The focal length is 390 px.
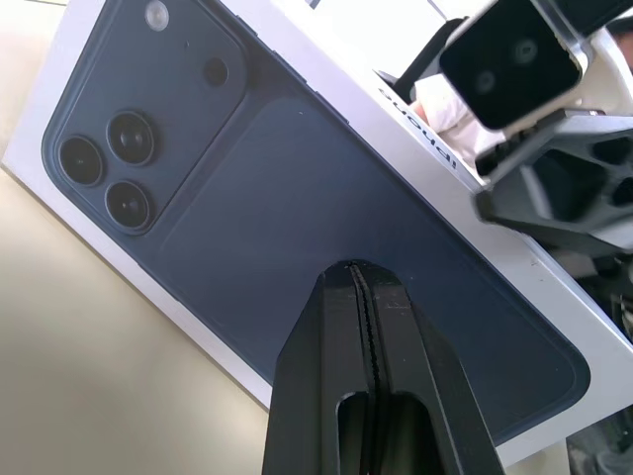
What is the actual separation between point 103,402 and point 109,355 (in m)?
0.014

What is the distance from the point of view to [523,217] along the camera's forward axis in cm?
9.5

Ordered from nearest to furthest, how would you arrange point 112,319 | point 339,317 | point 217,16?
point 339,317 → point 217,16 → point 112,319

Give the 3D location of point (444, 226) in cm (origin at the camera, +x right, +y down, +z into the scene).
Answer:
(3.3, -0.4, 10.0)

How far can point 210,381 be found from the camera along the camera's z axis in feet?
0.428

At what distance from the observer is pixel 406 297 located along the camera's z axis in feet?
0.261

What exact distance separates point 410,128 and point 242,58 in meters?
0.046

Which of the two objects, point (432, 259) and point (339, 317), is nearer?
point (339, 317)

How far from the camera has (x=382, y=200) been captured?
10.1 centimetres

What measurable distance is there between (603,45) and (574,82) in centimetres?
1.5

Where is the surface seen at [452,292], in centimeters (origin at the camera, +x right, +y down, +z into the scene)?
(3.7, 1.4, 10.5)

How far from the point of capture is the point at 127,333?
4.80 inches

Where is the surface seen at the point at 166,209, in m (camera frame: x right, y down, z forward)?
(-0.045, -0.009, 0.117)

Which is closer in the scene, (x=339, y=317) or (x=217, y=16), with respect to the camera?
(x=339, y=317)

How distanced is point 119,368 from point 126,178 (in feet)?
0.187

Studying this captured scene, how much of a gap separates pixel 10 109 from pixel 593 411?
0.221m

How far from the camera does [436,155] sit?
96 mm

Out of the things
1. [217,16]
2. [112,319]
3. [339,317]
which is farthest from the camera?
[112,319]

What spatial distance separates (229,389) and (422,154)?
9.9 centimetres

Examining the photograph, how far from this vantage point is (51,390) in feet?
0.332

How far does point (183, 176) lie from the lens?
0.113 metres

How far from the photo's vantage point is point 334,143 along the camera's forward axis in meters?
0.100

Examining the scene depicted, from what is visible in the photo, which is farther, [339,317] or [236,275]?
[236,275]
